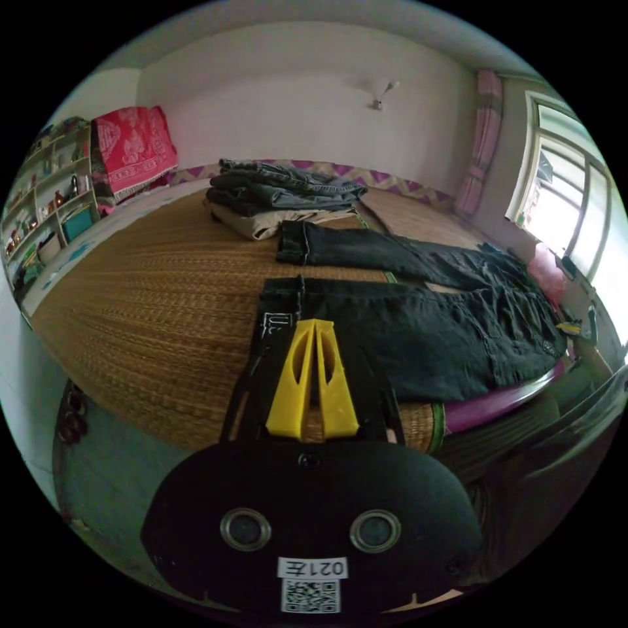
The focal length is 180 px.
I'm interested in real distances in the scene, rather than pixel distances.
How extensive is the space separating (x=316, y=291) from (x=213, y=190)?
50.1 centimetres

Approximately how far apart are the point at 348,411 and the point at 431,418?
0.16 metres

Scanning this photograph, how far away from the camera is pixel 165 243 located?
0.38 metres

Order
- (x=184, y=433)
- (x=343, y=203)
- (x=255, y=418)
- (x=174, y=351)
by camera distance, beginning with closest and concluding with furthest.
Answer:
1. (x=255, y=418)
2. (x=184, y=433)
3. (x=174, y=351)
4. (x=343, y=203)

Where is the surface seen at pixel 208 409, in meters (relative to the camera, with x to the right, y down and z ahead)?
(-0.102, 0.084, 0.144)

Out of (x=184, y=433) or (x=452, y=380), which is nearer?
(x=184, y=433)

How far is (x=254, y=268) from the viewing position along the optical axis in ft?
1.02

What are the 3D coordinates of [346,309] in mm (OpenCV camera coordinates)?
(38, -13, 242)

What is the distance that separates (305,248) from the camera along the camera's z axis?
34.8 cm

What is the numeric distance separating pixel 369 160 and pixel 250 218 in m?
2.05

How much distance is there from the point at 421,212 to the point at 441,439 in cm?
145.7

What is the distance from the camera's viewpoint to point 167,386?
0.484ft

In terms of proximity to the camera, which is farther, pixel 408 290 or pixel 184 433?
pixel 408 290

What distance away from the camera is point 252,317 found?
231 mm

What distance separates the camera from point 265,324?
20.3 centimetres

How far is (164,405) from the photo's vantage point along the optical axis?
13.6 centimetres

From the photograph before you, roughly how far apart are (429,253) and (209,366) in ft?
2.00

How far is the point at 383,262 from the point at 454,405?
29.5 cm

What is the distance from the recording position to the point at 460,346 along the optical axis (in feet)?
0.77

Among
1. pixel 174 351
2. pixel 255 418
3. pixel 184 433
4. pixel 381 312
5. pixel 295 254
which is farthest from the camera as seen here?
pixel 295 254

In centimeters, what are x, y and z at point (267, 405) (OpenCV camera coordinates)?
(-2.0, 3.5, 6.9)

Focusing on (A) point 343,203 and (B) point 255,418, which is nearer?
(B) point 255,418

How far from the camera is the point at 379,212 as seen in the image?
0.77 metres
